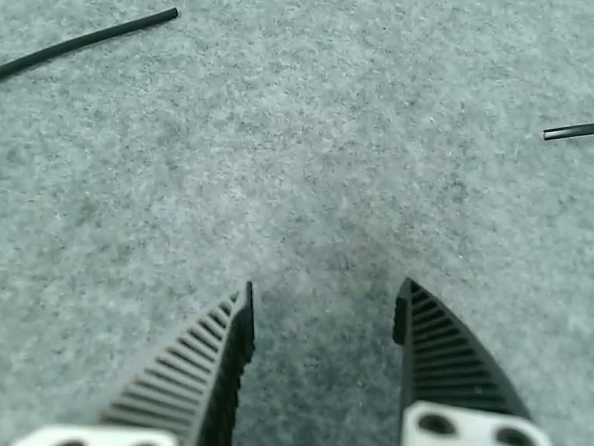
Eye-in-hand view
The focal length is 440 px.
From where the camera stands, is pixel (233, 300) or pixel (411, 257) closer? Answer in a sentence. The nearer one is pixel (233, 300).
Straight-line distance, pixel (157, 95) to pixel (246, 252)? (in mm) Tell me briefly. Just about 81 millimetres.
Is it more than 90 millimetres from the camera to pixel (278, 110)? yes
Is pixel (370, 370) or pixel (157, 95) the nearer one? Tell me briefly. Pixel (370, 370), it seems.
